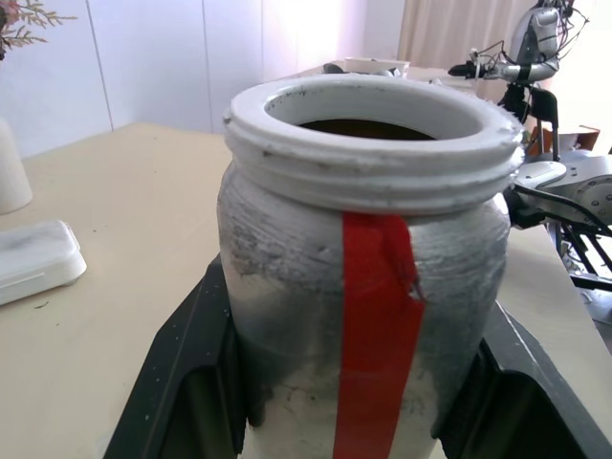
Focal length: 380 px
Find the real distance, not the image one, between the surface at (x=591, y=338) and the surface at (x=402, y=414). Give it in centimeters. 32.7 cm.
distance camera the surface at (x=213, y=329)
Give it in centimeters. 6.3 cm.
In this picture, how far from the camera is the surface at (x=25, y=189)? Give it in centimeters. 49.3 cm.
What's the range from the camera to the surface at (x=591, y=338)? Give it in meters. 0.301 m.
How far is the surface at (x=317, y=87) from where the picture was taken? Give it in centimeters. 6.4 cm.
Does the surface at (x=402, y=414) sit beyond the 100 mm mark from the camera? No.
